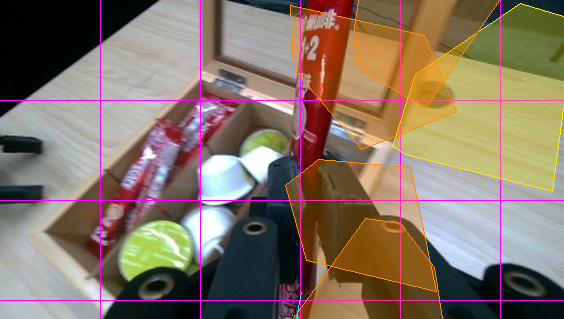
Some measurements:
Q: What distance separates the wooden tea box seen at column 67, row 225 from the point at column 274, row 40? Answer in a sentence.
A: I'd say 37.3 centimetres.
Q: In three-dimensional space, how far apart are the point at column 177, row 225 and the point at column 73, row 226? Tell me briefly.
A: About 10.6 centimetres, straight-line.
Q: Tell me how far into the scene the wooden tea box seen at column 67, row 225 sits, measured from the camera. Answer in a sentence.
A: The camera is 25.5 centimetres from the wooden tea box seen at column 67, row 225.
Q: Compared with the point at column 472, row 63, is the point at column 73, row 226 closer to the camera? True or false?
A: true
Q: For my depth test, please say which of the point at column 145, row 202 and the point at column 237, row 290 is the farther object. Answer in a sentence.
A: The point at column 145, row 202 sits farther back.
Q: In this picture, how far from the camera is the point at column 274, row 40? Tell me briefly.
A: Somewhere near 46.4 centimetres.
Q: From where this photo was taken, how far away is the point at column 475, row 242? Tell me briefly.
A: About 26.6 centimetres from the camera.
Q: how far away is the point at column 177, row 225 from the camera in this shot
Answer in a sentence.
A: It's roughly 23.8 centimetres from the lens.
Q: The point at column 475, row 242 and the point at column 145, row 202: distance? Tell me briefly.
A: Close to 30.7 centimetres.
